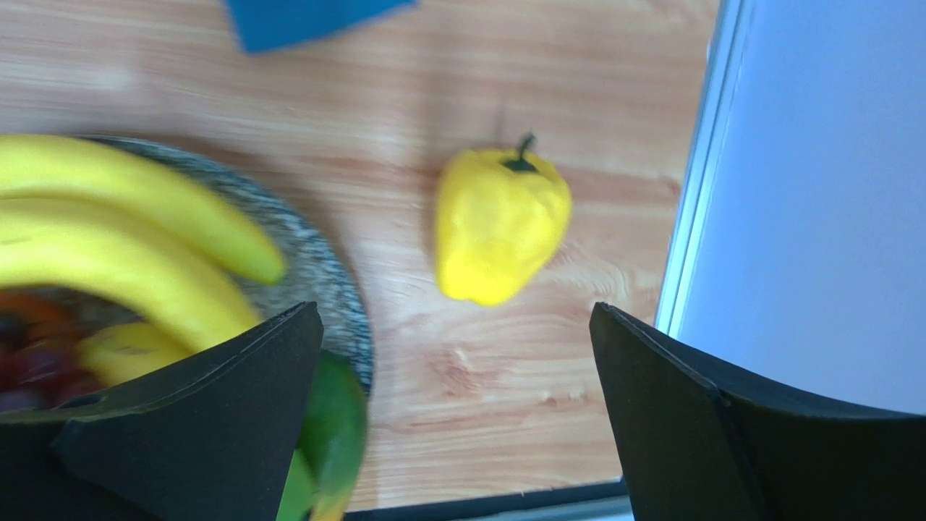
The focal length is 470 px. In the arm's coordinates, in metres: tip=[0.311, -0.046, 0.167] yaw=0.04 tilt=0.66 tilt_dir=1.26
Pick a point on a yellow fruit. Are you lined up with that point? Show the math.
Yellow fruit: pixel (500, 223)
Spot straight below the gripper: (394, 224)
Gap right in the image ~ 0.047 m
Gap up in the image ~ 0.010 m
Image right, in the arm's axes = (cos(yaw), sin(yaw)) = (cos(0.04), sin(0.04)) = (0.999, 0.040)
Image up, in the arm's axes = (-sin(yaw), cos(yaw)) = (-0.040, 0.999)
Move = gap right * image right + gap up * image up = 0.047 * (0.999, 0.040) + 0.010 * (-0.040, 0.999) = (0.047, 0.012) m
New position = tip + move = (0.311, -0.046) + (0.047, 0.012) = (0.358, -0.034) m
Distance to move = sqrt(0.047**2 + 0.012**2) = 0.049 m
Lined up (within 0.02 m)? 0.049 >= 0.02, so no
